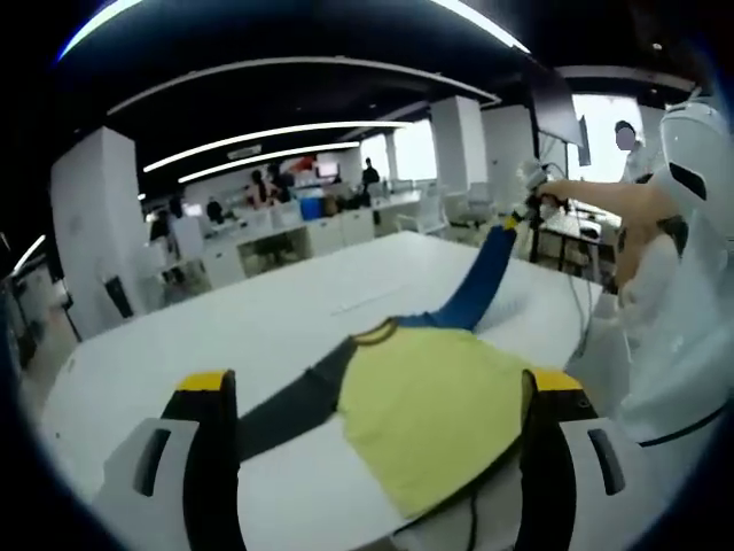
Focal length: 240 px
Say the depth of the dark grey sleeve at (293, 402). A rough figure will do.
Around 41 cm.
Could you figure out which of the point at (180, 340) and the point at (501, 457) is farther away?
The point at (180, 340) is the more distant one.
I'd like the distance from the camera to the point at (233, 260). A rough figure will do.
214 cm or so.
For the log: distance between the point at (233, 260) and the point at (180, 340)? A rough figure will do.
That's roughly 173 cm.
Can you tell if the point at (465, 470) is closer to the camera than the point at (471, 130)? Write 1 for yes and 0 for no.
1
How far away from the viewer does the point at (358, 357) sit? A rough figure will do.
Close to 52 cm.
